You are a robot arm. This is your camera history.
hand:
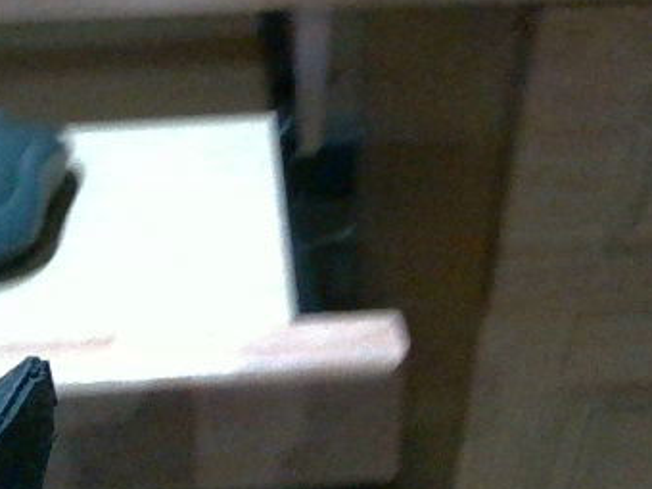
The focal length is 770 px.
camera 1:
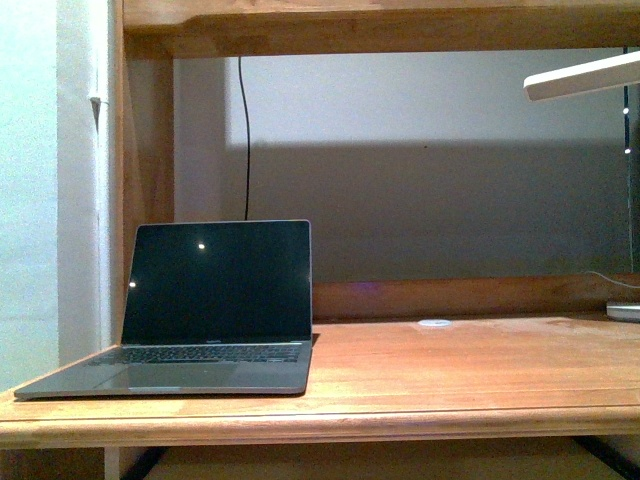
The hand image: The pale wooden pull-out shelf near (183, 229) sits 286 mm from the camera.
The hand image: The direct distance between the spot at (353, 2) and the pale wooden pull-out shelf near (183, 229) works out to 135 mm.
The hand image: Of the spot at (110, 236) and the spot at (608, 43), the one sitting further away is the spot at (608, 43).
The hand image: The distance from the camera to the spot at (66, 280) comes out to 259 mm.
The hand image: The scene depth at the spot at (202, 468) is 214 mm.
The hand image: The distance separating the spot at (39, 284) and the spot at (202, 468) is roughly 91 mm.
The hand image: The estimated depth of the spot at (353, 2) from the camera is 343 mm.
